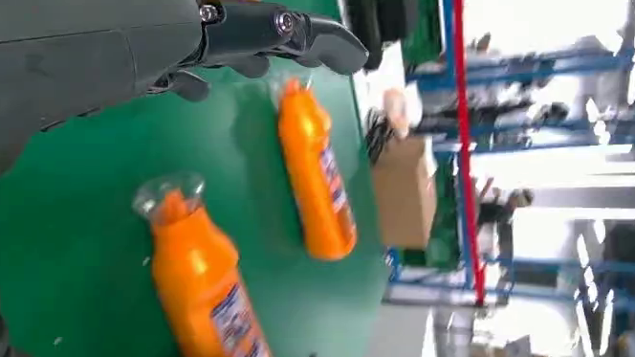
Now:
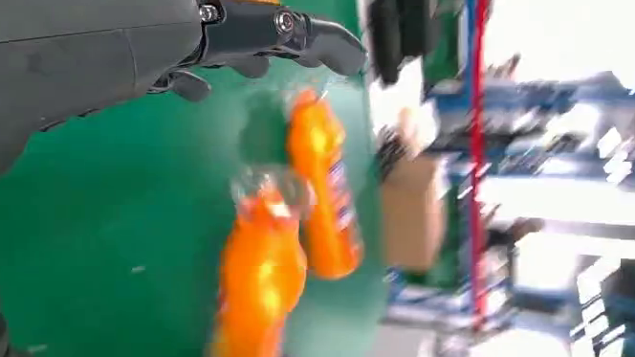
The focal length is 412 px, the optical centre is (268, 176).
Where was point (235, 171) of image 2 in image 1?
[229, 163]
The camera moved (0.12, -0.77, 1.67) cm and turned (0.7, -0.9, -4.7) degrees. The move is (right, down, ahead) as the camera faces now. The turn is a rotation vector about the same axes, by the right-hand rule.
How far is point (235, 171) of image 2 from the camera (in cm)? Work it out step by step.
In image 1: (229, 163)
Lens distortion: small
With the camera's turn undone = (229, 163) rotated by (-0.7, 0.9, 4.7) degrees = (237, 165)
Parallax in y = 165 - 171 = -6 px, too small to triangulate
Depth ≈ 46.1 cm
